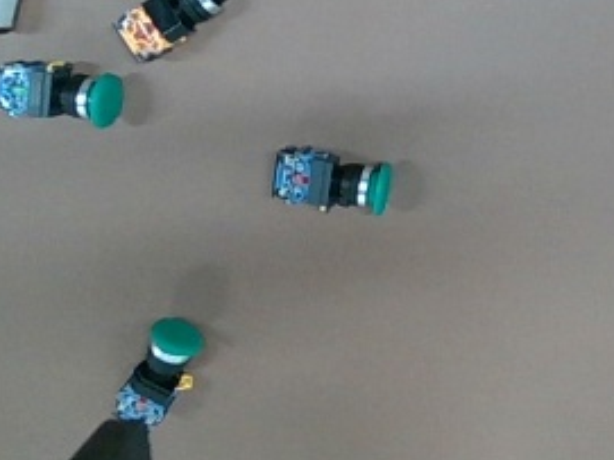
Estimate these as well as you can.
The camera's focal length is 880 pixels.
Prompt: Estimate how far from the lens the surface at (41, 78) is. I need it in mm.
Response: approx. 626 mm

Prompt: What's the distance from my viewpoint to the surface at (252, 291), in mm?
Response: approx. 675 mm

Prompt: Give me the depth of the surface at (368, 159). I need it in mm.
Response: approx. 630 mm

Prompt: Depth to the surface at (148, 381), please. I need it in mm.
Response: approx. 682 mm

